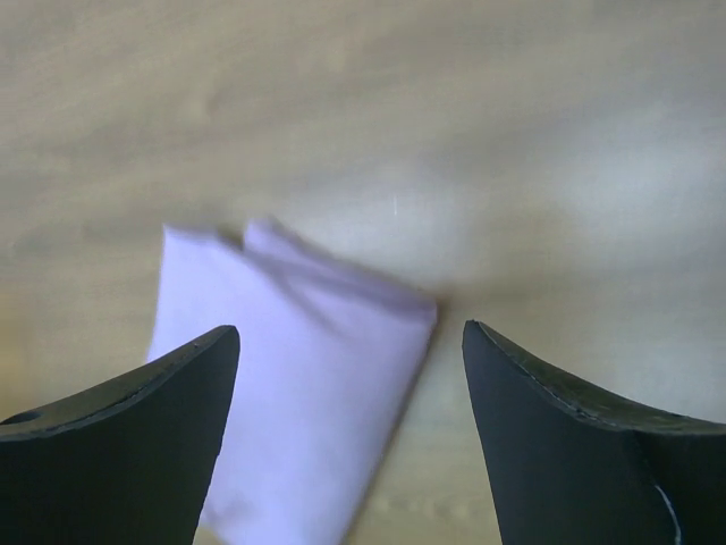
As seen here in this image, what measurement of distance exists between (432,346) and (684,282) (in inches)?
5.16

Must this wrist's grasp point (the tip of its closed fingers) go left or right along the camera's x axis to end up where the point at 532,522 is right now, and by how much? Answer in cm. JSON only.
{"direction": "right", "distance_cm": 3.9}

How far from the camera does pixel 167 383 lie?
0.097m

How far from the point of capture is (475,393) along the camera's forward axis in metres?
0.136

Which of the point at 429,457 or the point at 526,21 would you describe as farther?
the point at 429,457

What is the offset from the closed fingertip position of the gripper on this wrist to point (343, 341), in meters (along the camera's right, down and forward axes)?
(-0.009, 0.022, 0.138)

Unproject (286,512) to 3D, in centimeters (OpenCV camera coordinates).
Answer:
(-5.6, 16.9, 31.9)

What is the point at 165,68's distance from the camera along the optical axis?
12.37 inches

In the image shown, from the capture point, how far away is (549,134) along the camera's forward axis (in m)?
0.228

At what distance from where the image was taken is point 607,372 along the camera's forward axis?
23.1 cm

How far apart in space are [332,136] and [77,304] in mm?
272

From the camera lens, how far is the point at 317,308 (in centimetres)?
29.1

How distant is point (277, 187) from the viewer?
0.291m

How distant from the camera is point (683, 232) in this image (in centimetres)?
21.2

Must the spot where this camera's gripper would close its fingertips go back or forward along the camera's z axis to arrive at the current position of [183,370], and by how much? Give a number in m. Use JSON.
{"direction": "back", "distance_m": 0.044}

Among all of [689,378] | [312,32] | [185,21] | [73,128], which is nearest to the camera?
[689,378]

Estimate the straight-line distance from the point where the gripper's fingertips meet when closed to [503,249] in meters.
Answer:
0.128

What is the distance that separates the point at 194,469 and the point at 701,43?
0.263 metres

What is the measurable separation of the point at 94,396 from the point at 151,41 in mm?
314

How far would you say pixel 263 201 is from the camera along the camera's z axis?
0.296 metres

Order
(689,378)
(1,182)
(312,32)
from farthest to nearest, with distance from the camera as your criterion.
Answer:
(1,182) → (312,32) → (689,378)

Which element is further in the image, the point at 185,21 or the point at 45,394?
the point at 45,394

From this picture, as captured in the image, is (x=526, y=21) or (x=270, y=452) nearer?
(x=526, y=21)

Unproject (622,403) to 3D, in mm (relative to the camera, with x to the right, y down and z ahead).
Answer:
(47, 23, 81)

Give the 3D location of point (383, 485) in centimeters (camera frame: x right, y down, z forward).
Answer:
(1.2, 13.5, 28.9)

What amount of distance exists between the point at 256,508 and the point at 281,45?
0.320 m

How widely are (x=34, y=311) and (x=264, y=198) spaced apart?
270 millimetres
